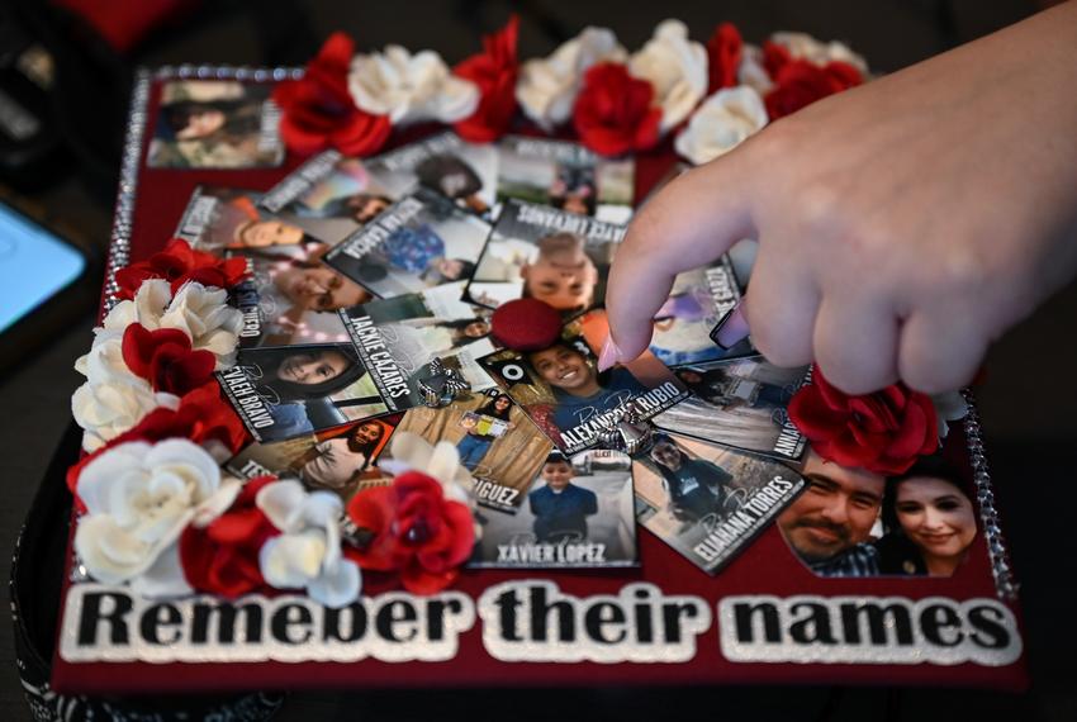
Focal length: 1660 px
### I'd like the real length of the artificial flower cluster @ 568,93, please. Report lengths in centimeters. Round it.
Roughly 19 cm.

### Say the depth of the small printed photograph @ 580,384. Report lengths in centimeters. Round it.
Roughly 46 cm.

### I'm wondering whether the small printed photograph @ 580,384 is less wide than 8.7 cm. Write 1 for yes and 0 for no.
1

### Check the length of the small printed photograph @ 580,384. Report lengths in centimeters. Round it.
Roughly 6 cm.

